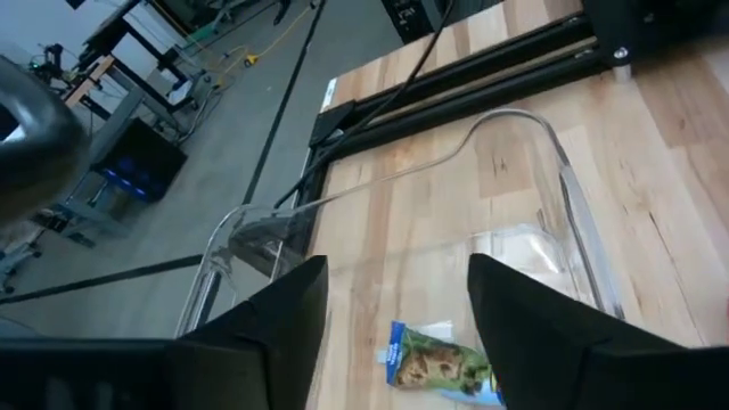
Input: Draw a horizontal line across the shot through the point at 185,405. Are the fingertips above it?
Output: Yes.
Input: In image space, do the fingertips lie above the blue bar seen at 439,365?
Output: Yes.
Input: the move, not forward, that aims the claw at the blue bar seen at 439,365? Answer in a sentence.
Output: Aligning the claw with the blue bar seen at 439,365 in the gripper's own frame takes 3.6 cm to the right and 12.1 cm down.
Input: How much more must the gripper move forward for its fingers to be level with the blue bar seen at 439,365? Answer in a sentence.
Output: Moving straight along its axis, the tool tip reaches the level of the blue bar seen at 439,365 after 9.3 cm.
